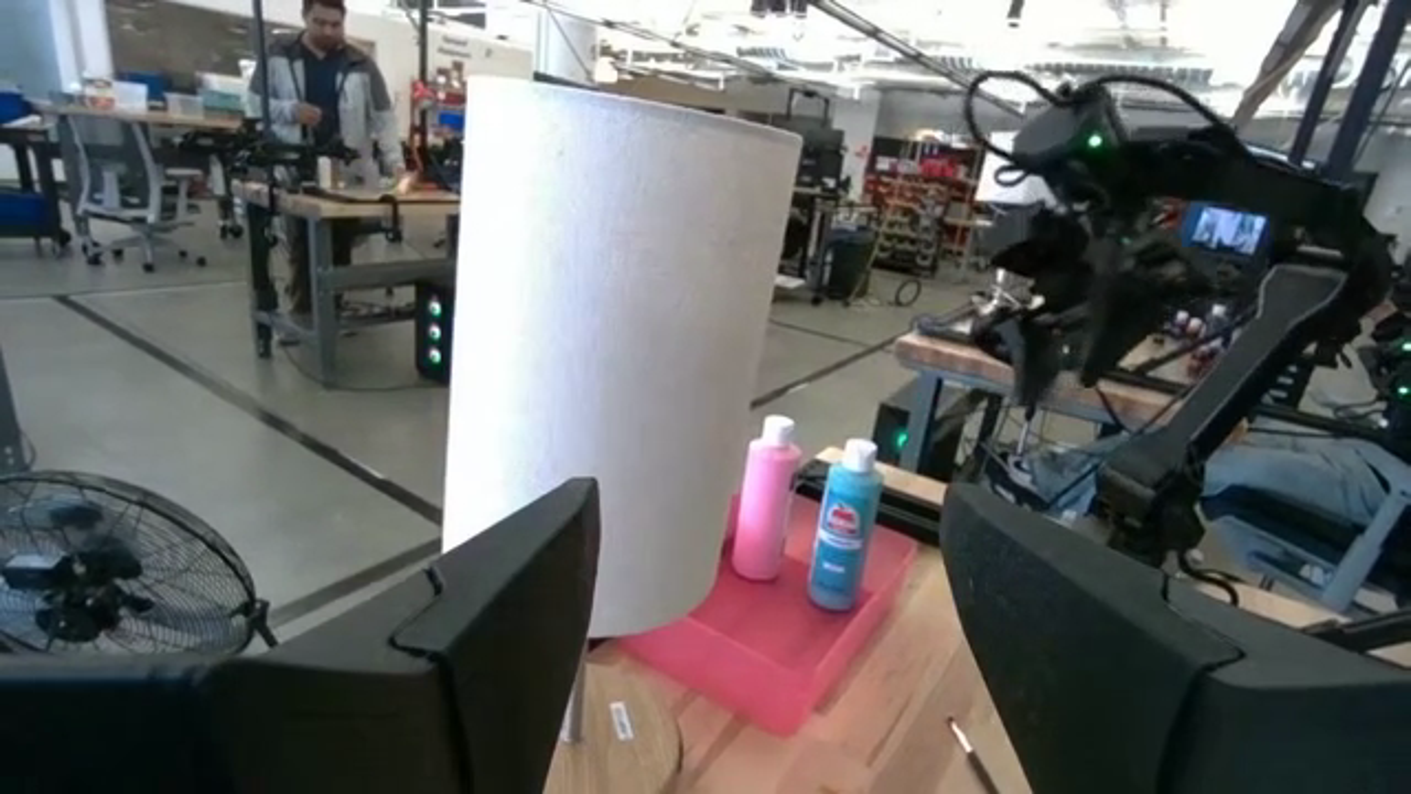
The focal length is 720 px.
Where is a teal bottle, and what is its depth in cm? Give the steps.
Location: (854, 477)
Edge pixels: (828, 609), (863, 441)
Size in the image = sqrt((863 - 828)**2 + (609 - 441)**2) = 172 px
True size ~ 16.7 cm
Distance = focal length * true size / size in the image = 720 * 16.7 / 172 = 69.9 cm
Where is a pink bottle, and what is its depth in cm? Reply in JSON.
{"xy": [772, 464], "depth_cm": 67.7}
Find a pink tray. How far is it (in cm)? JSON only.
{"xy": [781, 638], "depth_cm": 63.9}
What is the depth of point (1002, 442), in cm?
273.3
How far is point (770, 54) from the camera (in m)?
5.457
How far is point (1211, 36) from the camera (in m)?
4.860
